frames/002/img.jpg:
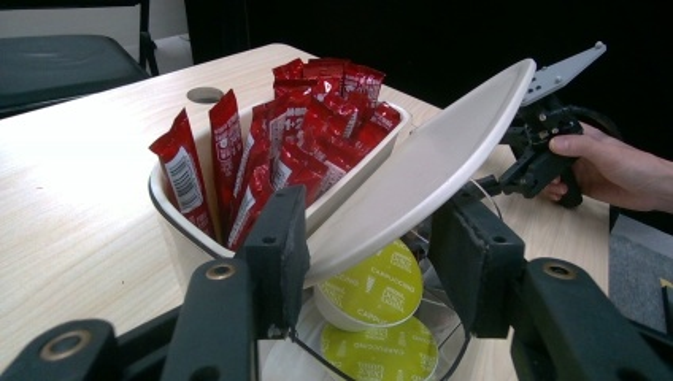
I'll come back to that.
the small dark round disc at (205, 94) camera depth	18.9 inches.
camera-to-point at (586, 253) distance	14.2 inches.
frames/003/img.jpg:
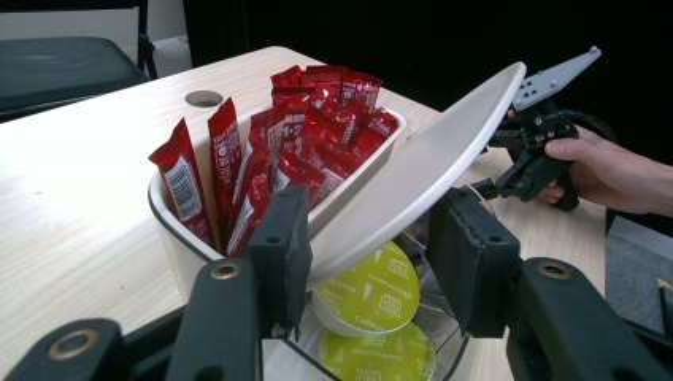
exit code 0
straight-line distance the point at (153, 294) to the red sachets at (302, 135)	6.8 inches.
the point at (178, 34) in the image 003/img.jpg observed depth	70.8 inches.
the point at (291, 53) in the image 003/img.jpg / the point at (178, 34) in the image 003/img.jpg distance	58.1 inches.
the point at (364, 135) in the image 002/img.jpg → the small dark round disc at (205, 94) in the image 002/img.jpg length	13.6 inches.
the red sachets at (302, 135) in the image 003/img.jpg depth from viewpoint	7.5 inches.
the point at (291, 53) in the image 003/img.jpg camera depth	25.8 inches.
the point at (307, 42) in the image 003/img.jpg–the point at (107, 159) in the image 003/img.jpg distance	27.8 inches.
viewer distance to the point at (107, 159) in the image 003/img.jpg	14.1 inches.
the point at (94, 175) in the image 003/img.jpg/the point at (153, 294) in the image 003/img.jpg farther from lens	The point at (94, 175) in the image 003/img.jpg.
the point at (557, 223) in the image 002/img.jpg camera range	15.4 inches.
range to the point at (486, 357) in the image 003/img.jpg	10.3 inches.
